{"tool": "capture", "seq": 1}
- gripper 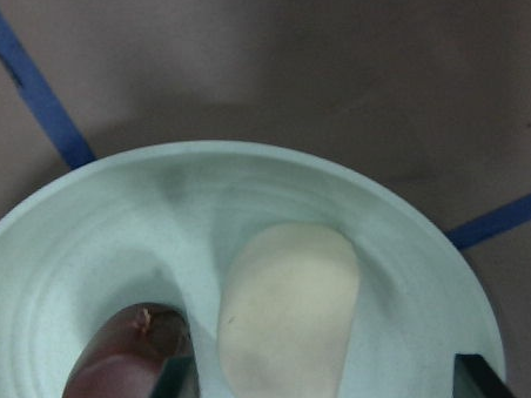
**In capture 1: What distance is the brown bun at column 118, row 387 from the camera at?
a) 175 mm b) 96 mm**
a) 175 mm

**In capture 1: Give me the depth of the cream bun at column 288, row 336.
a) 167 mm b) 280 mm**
a) 167 mm

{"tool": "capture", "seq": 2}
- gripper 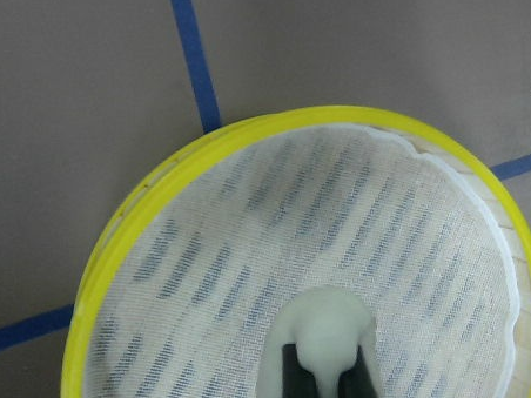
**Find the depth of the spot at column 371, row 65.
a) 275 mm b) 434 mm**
a) 275 mm

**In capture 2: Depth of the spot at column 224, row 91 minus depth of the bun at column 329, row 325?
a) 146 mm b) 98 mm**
b) 98 mm

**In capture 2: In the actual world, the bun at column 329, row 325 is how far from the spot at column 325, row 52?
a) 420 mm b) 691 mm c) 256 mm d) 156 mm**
d) 156 mm

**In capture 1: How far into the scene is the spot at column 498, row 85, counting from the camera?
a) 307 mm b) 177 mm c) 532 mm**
b) 177 mm

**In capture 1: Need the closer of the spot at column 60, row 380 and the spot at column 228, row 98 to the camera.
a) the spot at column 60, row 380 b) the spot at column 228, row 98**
b) the spot at column 228, row 98

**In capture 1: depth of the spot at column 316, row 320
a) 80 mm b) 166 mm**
b) 166 mm

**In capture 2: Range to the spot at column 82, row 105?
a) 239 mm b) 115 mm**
a) 239 mm

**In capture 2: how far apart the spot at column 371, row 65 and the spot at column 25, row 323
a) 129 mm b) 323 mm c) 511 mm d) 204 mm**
d) 204 mm

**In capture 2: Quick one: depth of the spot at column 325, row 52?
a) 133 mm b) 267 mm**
b) 267 mm

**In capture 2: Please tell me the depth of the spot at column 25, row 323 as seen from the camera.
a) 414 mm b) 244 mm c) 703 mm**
b) 244 mm

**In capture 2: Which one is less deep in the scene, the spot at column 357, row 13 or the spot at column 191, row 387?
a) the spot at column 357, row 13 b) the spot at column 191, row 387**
b) the spot at column 191, row 387

